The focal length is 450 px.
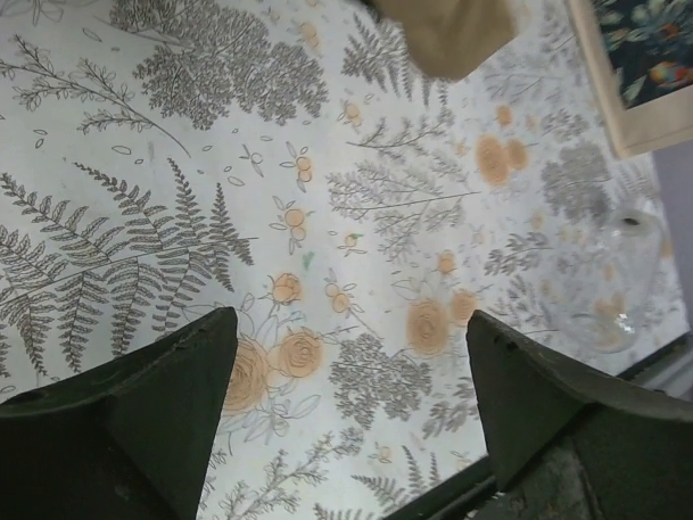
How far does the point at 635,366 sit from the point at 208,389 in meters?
0.533

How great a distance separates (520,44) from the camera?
45.4cm

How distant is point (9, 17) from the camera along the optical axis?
205mm

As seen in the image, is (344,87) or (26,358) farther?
(344,87)

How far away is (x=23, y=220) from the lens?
7.73 inches

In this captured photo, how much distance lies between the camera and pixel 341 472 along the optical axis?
0.874 feet

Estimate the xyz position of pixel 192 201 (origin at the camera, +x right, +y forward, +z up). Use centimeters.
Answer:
(-8.3, 24.0, 3.1)

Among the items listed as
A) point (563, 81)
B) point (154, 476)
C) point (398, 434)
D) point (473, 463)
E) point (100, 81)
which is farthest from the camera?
point (563, 81)

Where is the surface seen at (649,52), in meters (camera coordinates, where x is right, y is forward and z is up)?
(0.345, 0.495, 0.236)

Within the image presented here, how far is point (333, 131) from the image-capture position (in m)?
0.301

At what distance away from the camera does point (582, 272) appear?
457 millimetres

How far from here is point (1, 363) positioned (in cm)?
18.5

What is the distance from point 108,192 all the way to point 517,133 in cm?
36.1

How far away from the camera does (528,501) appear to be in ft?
0.311

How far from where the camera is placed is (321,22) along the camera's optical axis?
1.011ft

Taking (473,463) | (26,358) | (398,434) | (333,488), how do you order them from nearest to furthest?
(26,358), (333,488), (398,434), (473,463)

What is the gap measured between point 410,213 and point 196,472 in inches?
9.80

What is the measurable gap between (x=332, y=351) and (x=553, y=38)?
0.451 meters

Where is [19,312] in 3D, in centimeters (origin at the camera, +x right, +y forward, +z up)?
(-14.0, 19.1, -2.2)

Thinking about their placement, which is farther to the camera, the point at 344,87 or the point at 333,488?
the point at 344,87

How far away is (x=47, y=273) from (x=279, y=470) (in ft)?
0.505

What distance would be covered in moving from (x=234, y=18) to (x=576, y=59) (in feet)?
1.421

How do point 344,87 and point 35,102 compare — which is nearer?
point 35,102
